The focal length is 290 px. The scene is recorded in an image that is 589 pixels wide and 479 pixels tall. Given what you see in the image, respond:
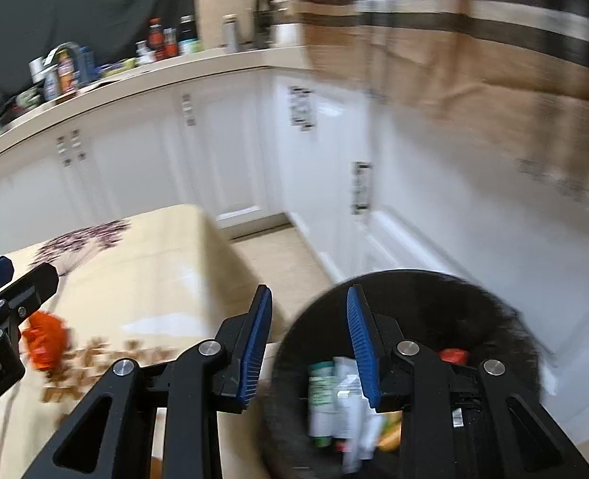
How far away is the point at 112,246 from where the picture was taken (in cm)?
29.4

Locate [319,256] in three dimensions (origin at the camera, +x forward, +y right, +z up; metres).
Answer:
(1.019, 0.088, -0.060)

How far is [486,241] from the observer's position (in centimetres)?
31.5

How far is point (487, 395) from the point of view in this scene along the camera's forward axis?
55 millimetres

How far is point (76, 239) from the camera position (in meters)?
0.314

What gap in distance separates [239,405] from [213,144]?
3.513 feet

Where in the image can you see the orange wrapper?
(44,337)

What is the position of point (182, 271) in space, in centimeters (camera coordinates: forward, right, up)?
(25.3, -10.4, -3.1)

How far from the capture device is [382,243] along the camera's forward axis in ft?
1.914

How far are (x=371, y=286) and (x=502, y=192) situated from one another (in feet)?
0.640

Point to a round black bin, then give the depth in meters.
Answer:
(474,289), 0.294 meters

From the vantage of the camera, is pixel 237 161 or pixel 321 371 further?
pixel 237 161

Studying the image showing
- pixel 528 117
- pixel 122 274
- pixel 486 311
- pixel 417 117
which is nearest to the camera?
pixel 528 117

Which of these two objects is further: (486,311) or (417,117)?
(417,117)

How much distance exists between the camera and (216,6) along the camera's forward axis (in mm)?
1097

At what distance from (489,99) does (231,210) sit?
3.664 ft

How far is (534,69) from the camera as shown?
14.1 cm

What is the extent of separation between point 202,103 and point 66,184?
630mm

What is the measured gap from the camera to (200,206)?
45.29 inches
